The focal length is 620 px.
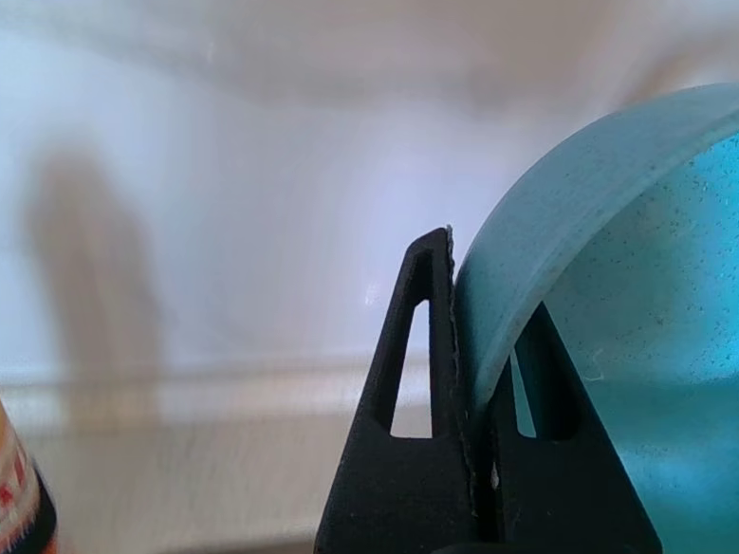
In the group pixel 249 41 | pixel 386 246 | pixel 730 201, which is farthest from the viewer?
pixel 386 246

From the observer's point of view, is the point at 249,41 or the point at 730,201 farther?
the point at 249,41

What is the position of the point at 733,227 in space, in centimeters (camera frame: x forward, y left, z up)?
(13.8, -8.4, 1.1)

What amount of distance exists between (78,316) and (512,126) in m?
0.265

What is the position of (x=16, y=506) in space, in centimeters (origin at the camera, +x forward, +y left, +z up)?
(22.8, 13.1, -8.5)

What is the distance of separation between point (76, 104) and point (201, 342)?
0.528 feet

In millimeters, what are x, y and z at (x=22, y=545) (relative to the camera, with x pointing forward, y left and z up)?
(238, 134, -104)

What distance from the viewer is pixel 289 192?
32.8cm

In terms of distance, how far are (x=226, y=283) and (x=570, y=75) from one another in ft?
0.727

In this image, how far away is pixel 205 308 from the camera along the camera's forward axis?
14.49 inches

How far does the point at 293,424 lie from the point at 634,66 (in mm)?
316

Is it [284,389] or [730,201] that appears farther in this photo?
[284,389]

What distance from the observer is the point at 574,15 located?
0.295 m

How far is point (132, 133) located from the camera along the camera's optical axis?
0.291 m

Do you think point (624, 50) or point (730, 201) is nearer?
point (730, 201)

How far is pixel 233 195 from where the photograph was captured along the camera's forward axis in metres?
0.323

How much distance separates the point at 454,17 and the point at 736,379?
0.677 ft

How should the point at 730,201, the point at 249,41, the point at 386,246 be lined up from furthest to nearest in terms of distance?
the point at 386,246
the point at 249,41
the point at 730,201

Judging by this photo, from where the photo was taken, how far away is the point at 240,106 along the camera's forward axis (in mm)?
293

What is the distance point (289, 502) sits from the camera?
0.408 m

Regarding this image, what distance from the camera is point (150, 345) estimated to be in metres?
0.378

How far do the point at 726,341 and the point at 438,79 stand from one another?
0.200 metres

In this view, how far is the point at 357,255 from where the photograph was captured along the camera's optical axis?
1.194 ft
